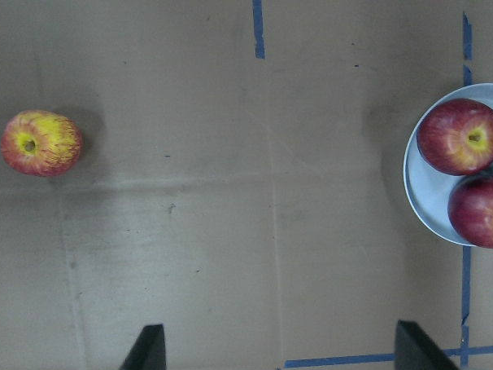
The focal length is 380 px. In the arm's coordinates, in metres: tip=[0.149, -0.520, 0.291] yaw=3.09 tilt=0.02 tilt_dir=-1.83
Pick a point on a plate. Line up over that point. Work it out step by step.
Plate: pixel (429, 187)
Spot straight below the gripper: (259, 227)
Offset right in the picture ≈ 0.200 m
Offset up in the picture ≈ 0.046 m
Picture right, in the arm's axes = (cos(yaw), sin(yaw)) = (cos(3.09), sin(3.09)) = (-0.999, 0.052)
Picture up, in the arm's axes = (-sin(yaw), cos(yaw)) = (-0.052, -0.999)
Move = offset right × picture right + offset up × picture up = 0.200 × (-0.999, 0.052) + 0.046 × (-0.052, -0.999) = (-0.202, -0.036) m
New position = tip + move = (0.149, -0.520) + (-0.202, -0.036) = (-0.053, -0.556) m
Distance to move = √((-0.202)² + (-0.036)²) = 0.205 m
Lined up before the move (within 0.02 m)? 0.205 ≥ 0.02, so no
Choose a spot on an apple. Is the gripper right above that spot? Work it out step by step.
Apple: pixel (41, 143)
Spot straight below the gripper: (259, 227)
Offset right in the picture ≈ -0.218 m
Offset up in the picture ≈ 0.098 m
Picture right, in the arm's axes = (cos(yaw), sin(yaw)) = (cos(3.09), sin(3.09)) = (-0.999, 0.052)
Picture up, in the arm's axes = (-sin(yaw), cos(yaw)) = (-0.052, -0.999)
Move = offset right × picture right + offset up × picture up = -0.218 × (-0.999, 0.052) + 0.098 × (-0.052, -0.999) = (0.213, -0.109) m
New position = tip + move = (0.149, -0.520) + (0.213, -0.109) = (0.362, -0.629) m
Distance to move = √(0.213² + (-0.109)²) = 0.239 m
Lined up (within 0.02 m)? 0.239 ≥ 0.02, so no
